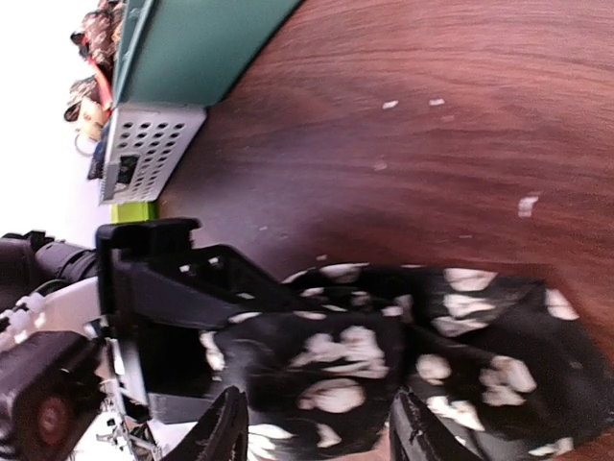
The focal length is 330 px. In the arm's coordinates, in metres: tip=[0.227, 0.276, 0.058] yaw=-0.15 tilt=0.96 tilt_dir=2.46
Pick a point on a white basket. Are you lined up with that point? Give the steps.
White basket: pixel (154, 134)
Where the gripper would land if it went straight down: (348, 389)
Offset right in the picture ≈ -0.211 m
Offset up in the picture ≈ 0.142 m
Picture right, in the arm's axes = (cos(yaw), sin(yaw)) = (cos(-0.15), sin(-0.15)) = (0.989, -0.149)
Picture up, in the arm's axes = (-sin(yaw), cos(yaw)) = (0.149, 0.989)
Move = offset right * picture right + offset up * picture up = -0.211 * (0.989, -0.149) + 0.142 * (0.149, 0.989) = (-0.188, 0.172) m
Goal = tip + move = (0.227, 0.276) + (-0.188, 0.172) = (0.039, 0.448) m
Distance to move = sqrt((-0.188)^2 + 0.172^2) = 0.255 m
Lined up (within 0.02 m)? 0.255 >= 0.02, so no
